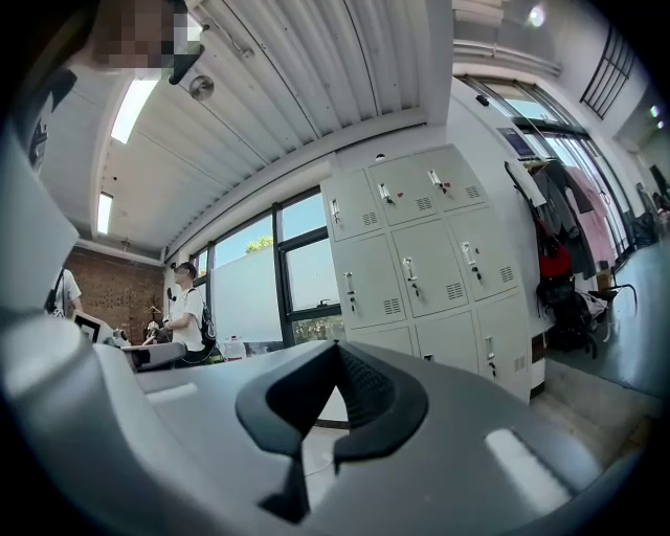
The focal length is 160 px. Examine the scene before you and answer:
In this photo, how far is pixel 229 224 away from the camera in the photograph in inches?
87.65

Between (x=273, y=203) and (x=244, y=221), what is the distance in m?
0.64

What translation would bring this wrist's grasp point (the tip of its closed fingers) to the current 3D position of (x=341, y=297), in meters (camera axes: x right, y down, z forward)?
(0.023, 0.114, 0.642)

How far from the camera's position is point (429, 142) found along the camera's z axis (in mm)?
1230

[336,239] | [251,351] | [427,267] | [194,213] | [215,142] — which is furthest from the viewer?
[194,213]

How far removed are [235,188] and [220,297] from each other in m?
1.70

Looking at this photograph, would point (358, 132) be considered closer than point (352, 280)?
No

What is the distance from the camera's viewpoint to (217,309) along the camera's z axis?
2.16m

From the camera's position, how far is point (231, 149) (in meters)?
1.37

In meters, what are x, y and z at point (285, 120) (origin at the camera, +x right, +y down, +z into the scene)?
(-0.552, -1.476, 1.264)

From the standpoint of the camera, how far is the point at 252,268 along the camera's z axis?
6.581 feet

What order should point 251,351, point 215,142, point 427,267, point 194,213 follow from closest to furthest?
point 427,267 → point 215,142 → point 251,351 → point 194,213

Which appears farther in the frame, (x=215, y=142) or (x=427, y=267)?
(x=215, y=142)

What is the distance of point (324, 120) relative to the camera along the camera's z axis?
4.454 ft

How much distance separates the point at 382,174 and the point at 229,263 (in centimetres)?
248.1

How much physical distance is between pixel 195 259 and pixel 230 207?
1.83m

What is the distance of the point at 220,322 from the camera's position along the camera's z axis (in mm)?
2074

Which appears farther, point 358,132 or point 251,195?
point 251,195

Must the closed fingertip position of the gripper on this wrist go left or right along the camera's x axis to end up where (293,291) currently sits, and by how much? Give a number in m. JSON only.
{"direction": "left", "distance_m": 0.500}

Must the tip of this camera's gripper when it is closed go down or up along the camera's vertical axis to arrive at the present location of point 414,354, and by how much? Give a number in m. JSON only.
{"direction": "down", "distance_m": 0.341}

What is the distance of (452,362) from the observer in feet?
1.74

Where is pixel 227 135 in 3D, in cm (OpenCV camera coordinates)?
(-118.0, -136.0, 119.9)

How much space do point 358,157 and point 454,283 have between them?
1512 millimetres

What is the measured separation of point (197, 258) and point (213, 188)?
5.807 feet

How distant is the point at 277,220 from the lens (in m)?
1.97

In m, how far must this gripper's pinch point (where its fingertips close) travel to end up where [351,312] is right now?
0.64

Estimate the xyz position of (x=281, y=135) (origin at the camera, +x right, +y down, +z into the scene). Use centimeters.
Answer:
(-64.0, -142.2, 142.3)
